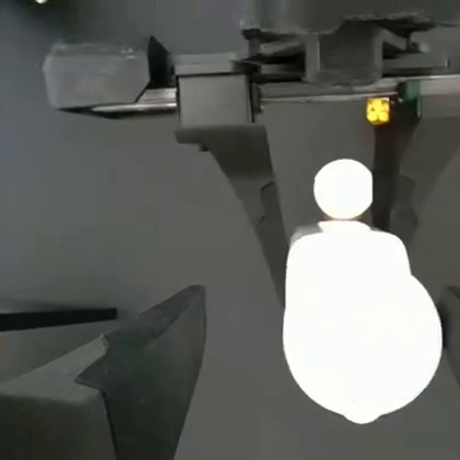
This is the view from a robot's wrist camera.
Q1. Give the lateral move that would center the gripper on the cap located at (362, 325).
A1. right: 0.008 metres

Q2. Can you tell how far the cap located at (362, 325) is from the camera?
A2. 0.096 metres

